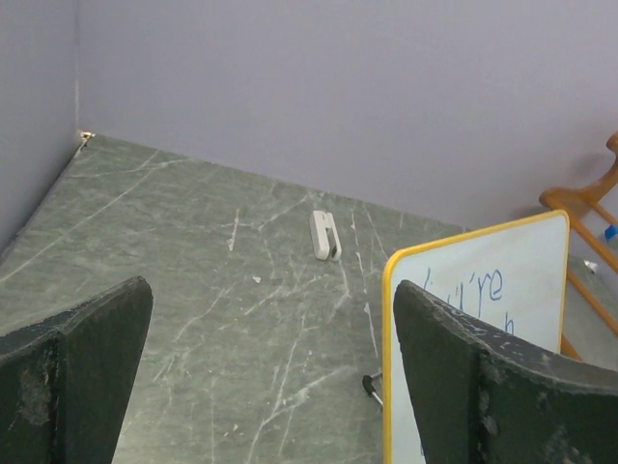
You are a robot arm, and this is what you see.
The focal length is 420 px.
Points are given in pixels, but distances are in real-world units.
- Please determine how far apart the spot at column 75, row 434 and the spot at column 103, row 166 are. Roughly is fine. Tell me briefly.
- roughly 680 millimeters
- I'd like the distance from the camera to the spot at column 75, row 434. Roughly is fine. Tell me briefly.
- I'd say 92 millimeters.
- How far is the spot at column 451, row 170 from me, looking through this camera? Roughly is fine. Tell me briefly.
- 834 millimeters or so.
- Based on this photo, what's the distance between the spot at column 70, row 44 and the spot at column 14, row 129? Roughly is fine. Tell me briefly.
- approx 201 millimeters
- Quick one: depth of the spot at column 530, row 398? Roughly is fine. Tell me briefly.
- That's 66 millimeters.
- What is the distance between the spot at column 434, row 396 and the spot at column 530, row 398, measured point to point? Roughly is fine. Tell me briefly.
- I get 45 millimeters.
